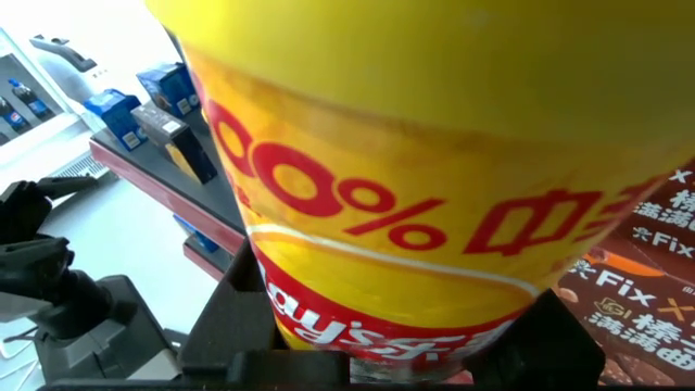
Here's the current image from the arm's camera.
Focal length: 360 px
Question: From the camera, how far is point 167,76? Reply in plain English.
Answer: 64.2cm, roughly.

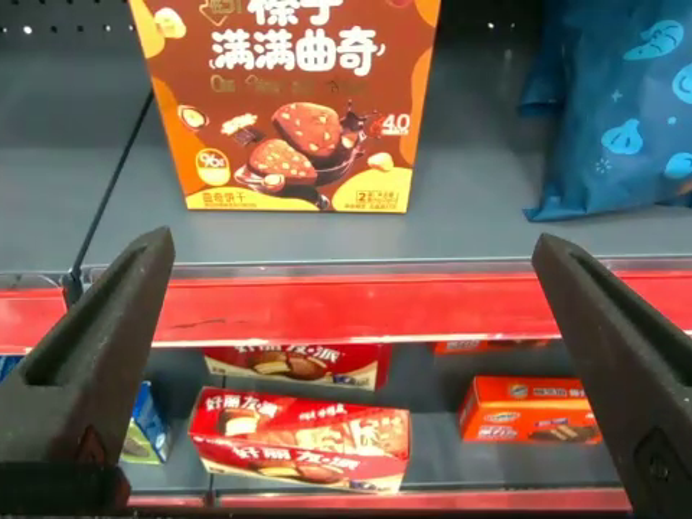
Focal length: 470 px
Question: From the camera, how far is point 493,365? Reply in plain English.
Answer: 65.5cm, roughly.

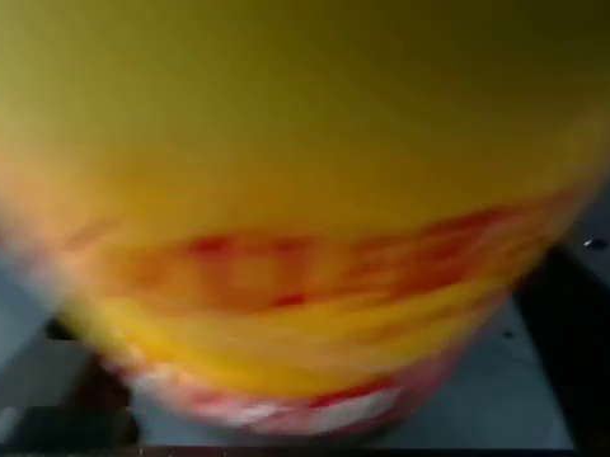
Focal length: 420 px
Question: From the camera, how far is point 465,375? Reply in plain English.
Answer: 22.5cm, roughly.

